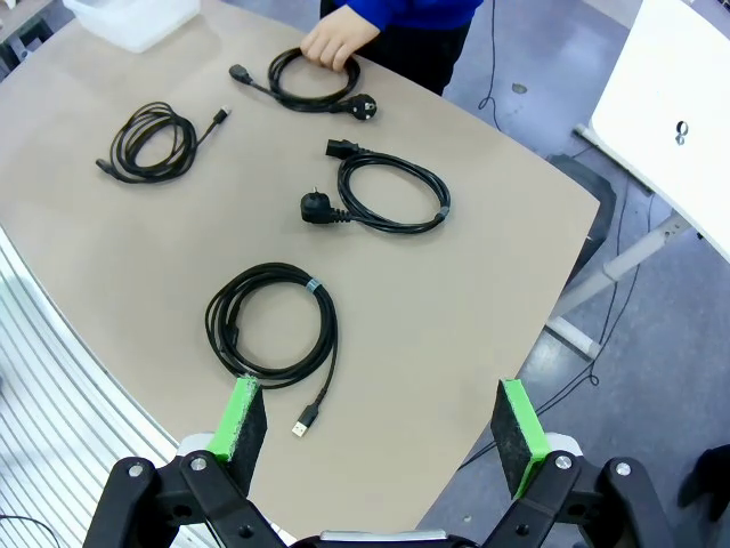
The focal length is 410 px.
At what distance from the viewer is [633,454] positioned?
4.131 ft

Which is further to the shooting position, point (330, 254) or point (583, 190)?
point (583, 190)

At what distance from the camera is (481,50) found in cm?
194.3

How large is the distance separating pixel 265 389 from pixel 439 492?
222 mm

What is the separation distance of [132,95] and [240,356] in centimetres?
50.4

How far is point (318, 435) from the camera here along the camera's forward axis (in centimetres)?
41.9

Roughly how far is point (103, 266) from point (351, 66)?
0.477m

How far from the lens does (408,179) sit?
1.753ft

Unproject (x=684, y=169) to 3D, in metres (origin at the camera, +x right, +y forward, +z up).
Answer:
(0.613, 0.600, 0.218)

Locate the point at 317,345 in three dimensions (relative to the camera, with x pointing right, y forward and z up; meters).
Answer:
(-0.052, 0.438, -0.067)

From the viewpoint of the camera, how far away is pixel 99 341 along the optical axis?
1.436ft

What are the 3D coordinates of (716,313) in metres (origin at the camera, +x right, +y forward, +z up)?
(1.698, 1.465, -0.146)

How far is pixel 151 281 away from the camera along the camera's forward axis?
0.468 metres

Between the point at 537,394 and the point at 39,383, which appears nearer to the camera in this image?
the point at 39,383

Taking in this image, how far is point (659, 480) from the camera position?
4.003 ft

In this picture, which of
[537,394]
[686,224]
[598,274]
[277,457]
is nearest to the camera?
[277,457]

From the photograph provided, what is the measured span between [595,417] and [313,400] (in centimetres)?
132.0

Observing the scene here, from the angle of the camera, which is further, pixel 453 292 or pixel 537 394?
pixel 537 394

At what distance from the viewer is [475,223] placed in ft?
1.696

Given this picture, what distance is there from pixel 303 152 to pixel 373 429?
36.8 centimetres

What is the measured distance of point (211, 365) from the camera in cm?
43.8

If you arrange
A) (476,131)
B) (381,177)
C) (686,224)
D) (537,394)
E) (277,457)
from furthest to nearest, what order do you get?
(537,394) > (686,224) > (476,131) > (381,177) > (277,457)

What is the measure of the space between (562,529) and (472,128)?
1397 mm
